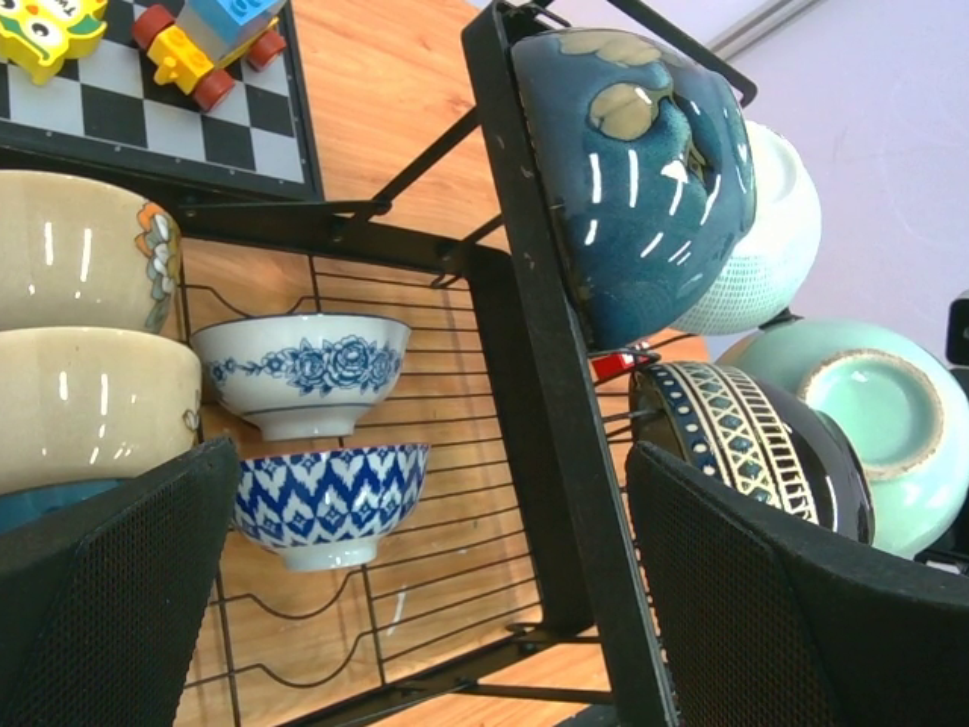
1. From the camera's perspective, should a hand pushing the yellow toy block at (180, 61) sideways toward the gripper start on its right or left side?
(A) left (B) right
A
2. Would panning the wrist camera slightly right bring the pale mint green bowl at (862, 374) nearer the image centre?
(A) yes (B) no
A
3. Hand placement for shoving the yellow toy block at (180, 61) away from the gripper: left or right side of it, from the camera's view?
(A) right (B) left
A
